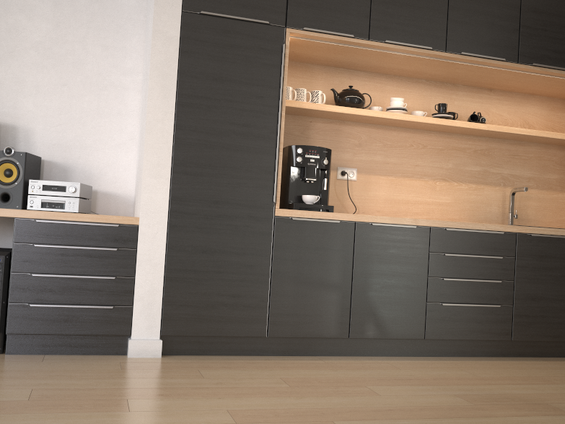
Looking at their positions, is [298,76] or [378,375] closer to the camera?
[378,375]

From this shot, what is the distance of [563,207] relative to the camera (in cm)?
494

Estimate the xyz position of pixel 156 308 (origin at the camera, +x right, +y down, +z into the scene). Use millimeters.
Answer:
(-680, 520, 3462)

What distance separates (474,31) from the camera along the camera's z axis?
160 inches

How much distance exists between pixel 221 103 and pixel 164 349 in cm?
140

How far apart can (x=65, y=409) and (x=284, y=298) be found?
154 centimetres

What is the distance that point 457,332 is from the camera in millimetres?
3986

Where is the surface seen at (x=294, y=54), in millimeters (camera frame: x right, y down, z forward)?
(80, -1024, 4164)

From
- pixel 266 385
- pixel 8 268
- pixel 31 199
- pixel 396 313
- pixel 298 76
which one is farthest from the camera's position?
pixel 298 76

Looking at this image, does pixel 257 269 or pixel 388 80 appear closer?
pixel 257 269

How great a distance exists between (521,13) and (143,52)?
8.03 feet

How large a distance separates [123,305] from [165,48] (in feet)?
4.65

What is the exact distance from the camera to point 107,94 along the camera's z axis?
399 cm

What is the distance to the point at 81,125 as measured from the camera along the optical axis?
3940 millimetres

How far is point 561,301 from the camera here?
4.21 metres

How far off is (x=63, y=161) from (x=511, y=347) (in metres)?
3.07

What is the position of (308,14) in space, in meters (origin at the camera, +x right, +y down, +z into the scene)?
(0.15, -1.16, 3.74)

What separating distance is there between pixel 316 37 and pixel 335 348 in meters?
1.84

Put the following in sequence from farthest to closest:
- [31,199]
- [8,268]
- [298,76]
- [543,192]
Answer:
[543,192] > [298,76] > [31,199] > [8,268]

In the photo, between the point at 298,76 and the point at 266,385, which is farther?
the point at 298,76

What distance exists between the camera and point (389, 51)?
3972 mm

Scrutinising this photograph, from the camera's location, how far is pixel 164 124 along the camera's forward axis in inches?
137

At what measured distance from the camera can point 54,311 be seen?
3.32m
